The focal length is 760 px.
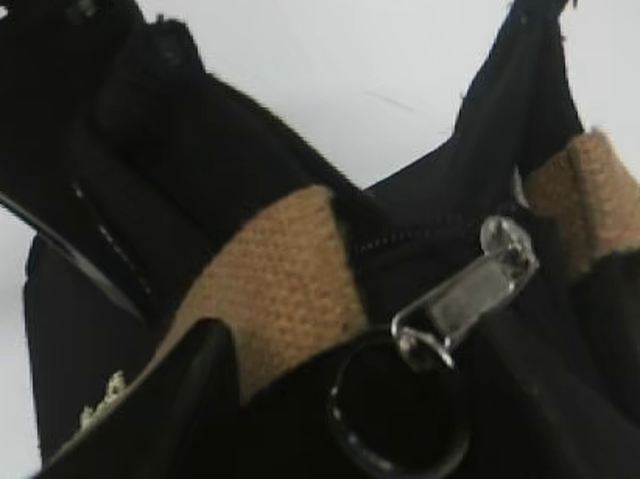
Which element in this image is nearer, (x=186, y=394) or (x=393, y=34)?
(x=186, y=394)

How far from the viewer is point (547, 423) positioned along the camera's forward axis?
0.087 meters

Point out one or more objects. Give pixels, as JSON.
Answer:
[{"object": "silvery slider", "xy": [480, 283]}]

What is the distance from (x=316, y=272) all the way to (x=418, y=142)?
0.786ft

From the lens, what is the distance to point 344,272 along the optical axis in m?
0.117

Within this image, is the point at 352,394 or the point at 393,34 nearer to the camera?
the point at 352,394

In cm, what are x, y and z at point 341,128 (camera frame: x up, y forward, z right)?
(5.0, 34.3, 1.0)

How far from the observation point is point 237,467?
11.8 centimetres

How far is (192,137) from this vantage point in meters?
0.140

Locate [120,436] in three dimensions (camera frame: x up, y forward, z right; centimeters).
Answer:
(-2.1, 8.6, -2.2)

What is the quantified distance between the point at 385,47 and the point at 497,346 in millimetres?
281

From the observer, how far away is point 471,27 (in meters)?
0.381

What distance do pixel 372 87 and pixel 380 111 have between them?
0.043ft

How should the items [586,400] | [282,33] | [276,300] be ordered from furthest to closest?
[282,33], [276,300], [586,400]

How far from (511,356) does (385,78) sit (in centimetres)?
27.2

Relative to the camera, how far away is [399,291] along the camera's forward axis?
0.384 feet

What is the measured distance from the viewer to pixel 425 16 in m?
0.379

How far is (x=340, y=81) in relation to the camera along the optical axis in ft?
1.157
